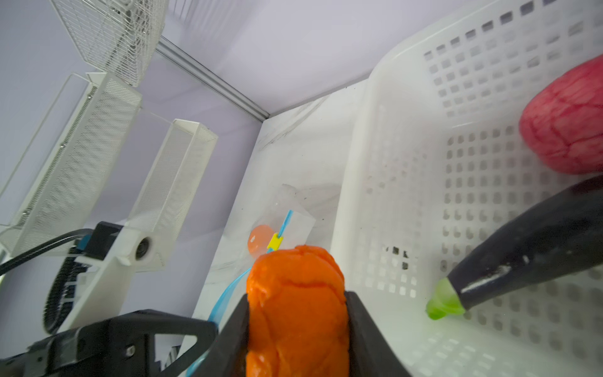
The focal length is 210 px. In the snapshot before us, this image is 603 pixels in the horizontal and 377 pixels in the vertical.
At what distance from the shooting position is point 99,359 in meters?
0.15

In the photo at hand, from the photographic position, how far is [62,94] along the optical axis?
452 mm

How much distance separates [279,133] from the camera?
587mm

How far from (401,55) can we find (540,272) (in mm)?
193

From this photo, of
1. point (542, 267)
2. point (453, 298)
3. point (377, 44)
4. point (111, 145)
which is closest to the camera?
point (542, 267)

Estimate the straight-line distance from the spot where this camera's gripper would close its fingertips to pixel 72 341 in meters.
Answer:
0.16

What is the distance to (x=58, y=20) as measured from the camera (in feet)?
1.49

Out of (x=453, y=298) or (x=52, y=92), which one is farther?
(x=52, y=92)

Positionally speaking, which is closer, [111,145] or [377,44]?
[377,44]

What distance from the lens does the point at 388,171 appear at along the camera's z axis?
20.3cm

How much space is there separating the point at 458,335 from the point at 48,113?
2.474ft

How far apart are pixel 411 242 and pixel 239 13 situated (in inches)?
18.30

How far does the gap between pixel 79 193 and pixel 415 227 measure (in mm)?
607

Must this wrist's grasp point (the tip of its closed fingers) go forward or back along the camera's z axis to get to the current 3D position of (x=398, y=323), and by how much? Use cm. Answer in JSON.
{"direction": "forward", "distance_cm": 8.0}

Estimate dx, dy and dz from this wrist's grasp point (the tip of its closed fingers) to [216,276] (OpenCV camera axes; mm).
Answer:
(-221, 190, 477)

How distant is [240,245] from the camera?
53.2 centimetres

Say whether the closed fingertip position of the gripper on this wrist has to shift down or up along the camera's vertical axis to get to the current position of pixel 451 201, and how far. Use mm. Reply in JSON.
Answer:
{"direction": "up", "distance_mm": 32}

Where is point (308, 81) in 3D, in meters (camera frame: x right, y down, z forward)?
(0.026, -0.228, 0.509)

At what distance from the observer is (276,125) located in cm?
62.3

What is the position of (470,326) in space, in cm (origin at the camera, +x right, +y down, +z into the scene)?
(14.6, 11.4, 17.8)

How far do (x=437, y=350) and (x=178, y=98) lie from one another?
71.6cm

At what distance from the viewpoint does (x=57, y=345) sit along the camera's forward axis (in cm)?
13.9

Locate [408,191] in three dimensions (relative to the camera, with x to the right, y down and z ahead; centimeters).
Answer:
(11.0, 0.9, 21.0)

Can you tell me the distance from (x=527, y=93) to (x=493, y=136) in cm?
3.9

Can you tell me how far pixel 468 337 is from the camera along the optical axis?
6.94 inches

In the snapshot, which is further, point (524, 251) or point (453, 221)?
point (453, 221)

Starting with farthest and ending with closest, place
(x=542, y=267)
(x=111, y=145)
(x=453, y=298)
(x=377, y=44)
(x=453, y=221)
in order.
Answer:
(x=111, y=145) → (x=377, y=44) → (x=453, y=221) → (x=453, y=298) → (x=542, y=267)
